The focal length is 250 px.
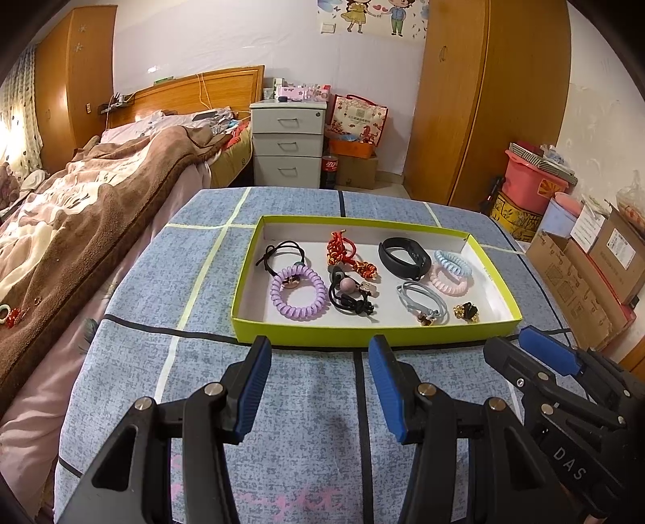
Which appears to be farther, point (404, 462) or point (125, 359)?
point (125, 359)

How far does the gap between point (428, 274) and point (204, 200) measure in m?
0.346

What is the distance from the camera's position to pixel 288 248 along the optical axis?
285 millimetres

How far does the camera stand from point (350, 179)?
155.6 cm

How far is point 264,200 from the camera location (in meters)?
0.368

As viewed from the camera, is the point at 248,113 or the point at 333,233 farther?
the point at 248,113

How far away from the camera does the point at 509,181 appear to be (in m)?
0.790

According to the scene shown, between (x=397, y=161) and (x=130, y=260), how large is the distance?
177.2 cm

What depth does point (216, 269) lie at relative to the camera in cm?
25.3

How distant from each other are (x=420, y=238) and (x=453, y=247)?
0.185 ft

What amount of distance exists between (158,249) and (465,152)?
1.122 m

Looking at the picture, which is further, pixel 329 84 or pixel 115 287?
pixel 329 84

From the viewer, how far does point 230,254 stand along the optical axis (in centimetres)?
27.4

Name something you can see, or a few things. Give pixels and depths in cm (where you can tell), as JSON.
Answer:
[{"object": "grey hair tie", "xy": [423, 302]}, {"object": "brown blanket", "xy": [81, 225]}, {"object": "red knotted charm", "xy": [349, 252]}, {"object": "black wristband", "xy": [404, 252], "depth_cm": 29.7}, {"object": "lime-green shallow box", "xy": [363, 333], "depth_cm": 18.0}, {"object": "purple coil band", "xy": [298, 291]}]

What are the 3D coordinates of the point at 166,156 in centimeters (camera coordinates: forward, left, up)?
(59.1, 46.9, 37.3)

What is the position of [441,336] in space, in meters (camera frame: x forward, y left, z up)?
(0.190, -0.105, -0.050)

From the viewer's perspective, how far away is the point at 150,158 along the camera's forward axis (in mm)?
647

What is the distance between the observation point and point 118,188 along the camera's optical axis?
0.529 metres
